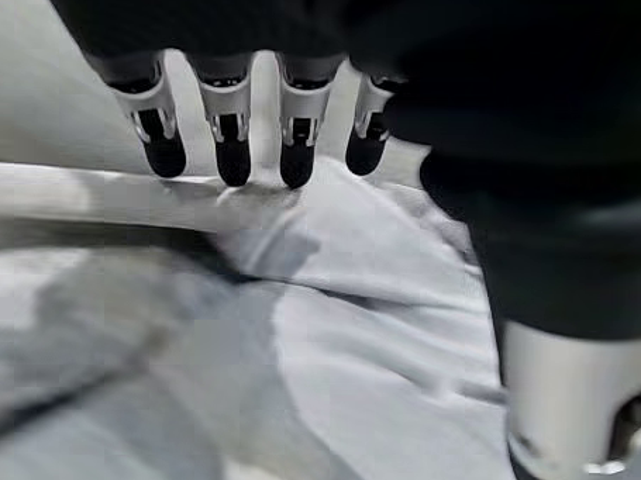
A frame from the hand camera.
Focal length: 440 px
(1) Camera distance of the surface at (520, 382)?
A: 7.4 cm
B: 3.6 cm
Solution: A: 7.4 cm
(2) Find the depth of the surface at (254, 10).
A: 16.9 cm
B: 10.8 cm
C: 26.5 cm
D: 6.9 cm
Solution: D: 6.9 cm
(3) please estimate depth for the surface at (406, 30)
A: 3.6 cm
B: 5.2 cm
C: 2.5 cm
Solution: B: 5.2 cm
